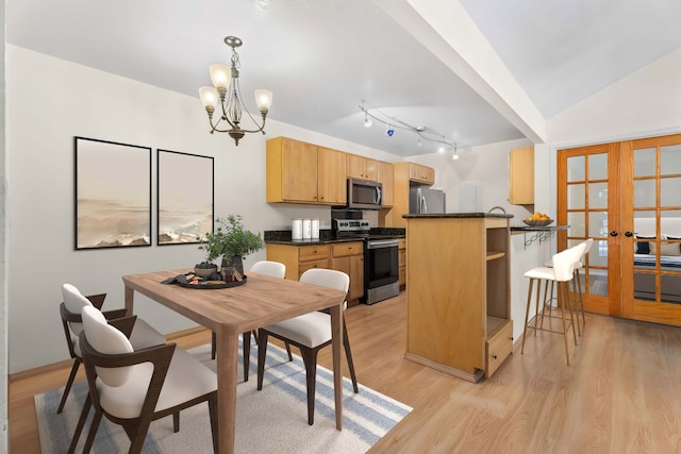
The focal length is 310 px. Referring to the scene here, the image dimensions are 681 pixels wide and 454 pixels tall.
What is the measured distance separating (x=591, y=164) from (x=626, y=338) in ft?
6.56

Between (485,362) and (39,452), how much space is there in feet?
8.47

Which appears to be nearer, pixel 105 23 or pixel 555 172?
pixel 105 23

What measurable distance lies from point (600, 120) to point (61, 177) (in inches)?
212

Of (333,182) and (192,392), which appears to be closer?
(192,392)

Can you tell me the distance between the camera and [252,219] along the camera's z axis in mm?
3707

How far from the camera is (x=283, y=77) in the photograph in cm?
275

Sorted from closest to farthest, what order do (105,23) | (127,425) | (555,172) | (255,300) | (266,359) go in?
(127,425) → (255,300) → (105,23) → (266,359) → (555,172)

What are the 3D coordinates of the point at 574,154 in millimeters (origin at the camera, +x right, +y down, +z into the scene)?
(2874, -890, 3857)

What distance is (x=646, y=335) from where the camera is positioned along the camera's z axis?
3.07 meters

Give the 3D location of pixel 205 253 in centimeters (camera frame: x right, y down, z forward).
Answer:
(-141, 28, 328)

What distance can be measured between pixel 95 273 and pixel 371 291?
2965 millimetres

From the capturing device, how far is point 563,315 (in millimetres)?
2541

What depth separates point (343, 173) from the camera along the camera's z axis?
4.43m

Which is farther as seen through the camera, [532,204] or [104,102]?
[532,204]

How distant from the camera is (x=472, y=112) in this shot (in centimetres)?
360

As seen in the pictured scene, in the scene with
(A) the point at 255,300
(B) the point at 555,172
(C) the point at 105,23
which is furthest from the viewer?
(B) the point at 555,172

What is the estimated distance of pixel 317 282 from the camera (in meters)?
2.20

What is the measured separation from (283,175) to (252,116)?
30.6 inches

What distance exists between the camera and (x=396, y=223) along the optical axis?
5.29m

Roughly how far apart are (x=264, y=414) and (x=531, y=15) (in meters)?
3.09

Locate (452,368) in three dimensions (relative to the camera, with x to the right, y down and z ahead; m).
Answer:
(0.83, 1.04, 2.31)

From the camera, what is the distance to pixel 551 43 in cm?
248
